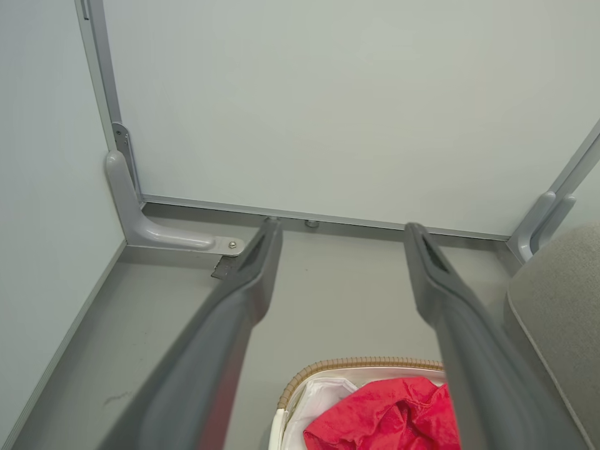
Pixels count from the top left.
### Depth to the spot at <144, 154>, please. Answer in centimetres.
Around 62.4 cm.

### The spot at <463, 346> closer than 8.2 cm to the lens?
Yes.

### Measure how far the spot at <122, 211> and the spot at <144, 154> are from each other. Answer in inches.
Around 5.6 in.

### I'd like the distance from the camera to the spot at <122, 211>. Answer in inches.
Around 21.3 in.

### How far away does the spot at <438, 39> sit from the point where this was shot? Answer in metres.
Around 0.478 m.

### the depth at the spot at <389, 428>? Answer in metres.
Around 0.368 m.

